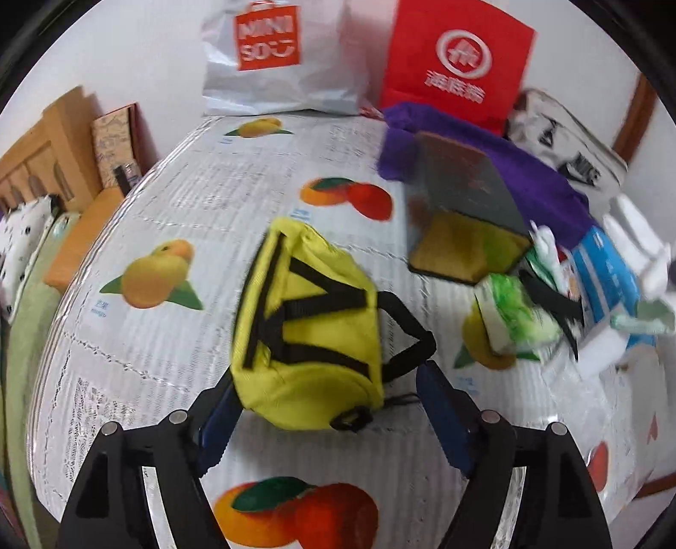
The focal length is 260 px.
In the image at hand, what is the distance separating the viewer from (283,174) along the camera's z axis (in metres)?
0.23

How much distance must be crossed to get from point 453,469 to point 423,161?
0.20 metres

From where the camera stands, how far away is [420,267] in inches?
7.02

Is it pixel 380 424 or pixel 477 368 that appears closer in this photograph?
pixel 380 424

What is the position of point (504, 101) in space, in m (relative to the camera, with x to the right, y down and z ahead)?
(0.276, -0.297, 0.303)

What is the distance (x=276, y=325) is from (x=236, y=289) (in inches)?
2.71

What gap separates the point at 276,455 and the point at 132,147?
2.336 feet

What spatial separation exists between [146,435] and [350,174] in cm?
25.3

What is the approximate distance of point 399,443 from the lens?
0.367 ft

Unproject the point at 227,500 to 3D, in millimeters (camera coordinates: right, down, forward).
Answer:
(-53, 108, 83)

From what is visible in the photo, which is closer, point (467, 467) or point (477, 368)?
point (467, 467)

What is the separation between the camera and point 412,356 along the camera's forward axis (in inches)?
5.24

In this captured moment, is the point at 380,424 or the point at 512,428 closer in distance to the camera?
the point at 512,428

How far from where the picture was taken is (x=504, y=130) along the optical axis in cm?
39.5

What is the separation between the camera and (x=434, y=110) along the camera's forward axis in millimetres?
344

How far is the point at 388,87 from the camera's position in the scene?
344 millimetres

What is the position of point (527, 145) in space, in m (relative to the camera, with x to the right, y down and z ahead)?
(0.355, -0.252, 0.353)

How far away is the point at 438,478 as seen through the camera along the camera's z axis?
100 millimetres

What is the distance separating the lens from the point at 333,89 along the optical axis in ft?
0.99

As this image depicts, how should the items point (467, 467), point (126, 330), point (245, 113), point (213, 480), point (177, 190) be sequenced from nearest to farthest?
point (467, 467) < point (213, 480) < point (126, 330) < point (177, 190) < point (245, 113)

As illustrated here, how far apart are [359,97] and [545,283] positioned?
1.159 feet

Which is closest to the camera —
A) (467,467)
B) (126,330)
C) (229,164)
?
(467,467)

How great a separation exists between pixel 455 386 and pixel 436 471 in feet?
0.17
